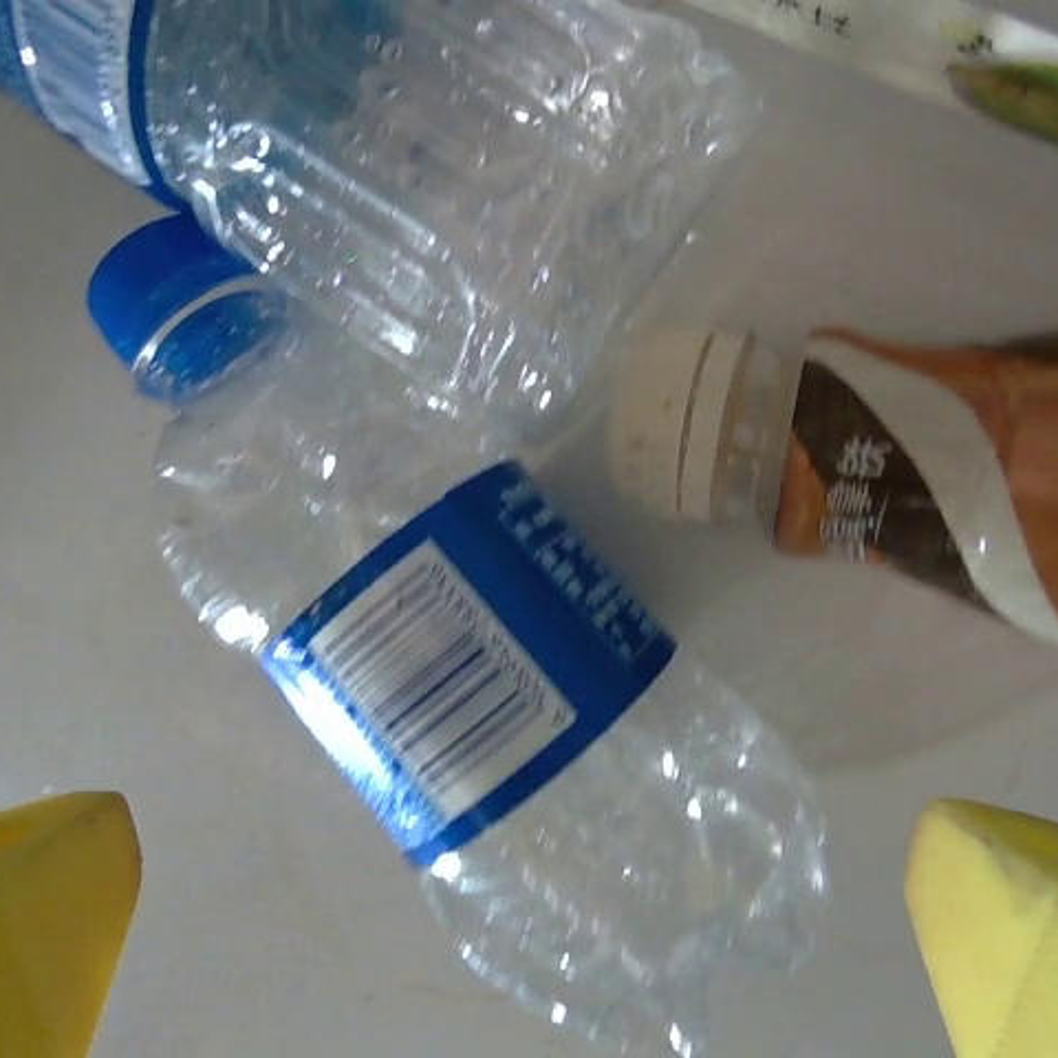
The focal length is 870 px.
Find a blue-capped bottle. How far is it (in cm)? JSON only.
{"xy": [600, 816], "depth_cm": 12.3}
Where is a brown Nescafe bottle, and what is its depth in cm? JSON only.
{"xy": [1032, 474], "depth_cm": 11.4}
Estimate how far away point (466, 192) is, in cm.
12.2
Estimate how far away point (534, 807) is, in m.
0.123
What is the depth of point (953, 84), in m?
0.124
